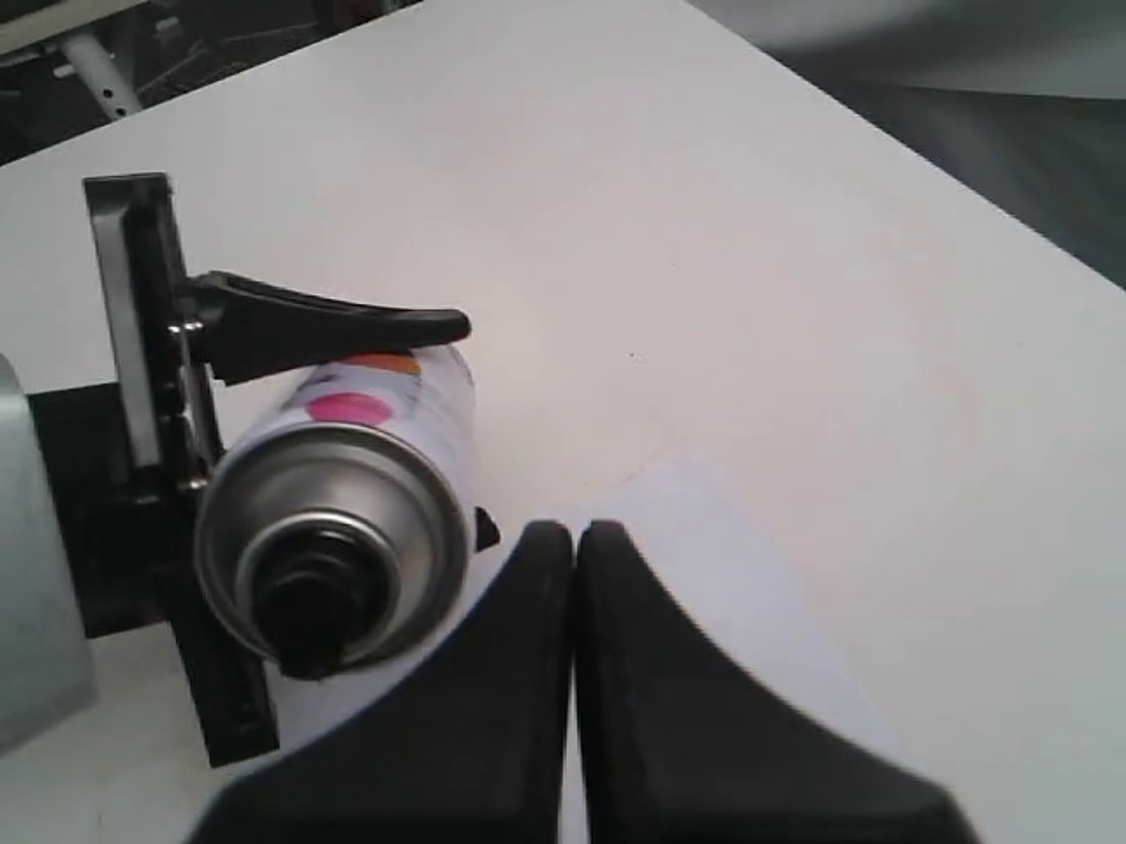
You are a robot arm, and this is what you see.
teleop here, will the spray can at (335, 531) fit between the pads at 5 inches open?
yes
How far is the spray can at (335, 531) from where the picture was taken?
approx. 0.181 metres
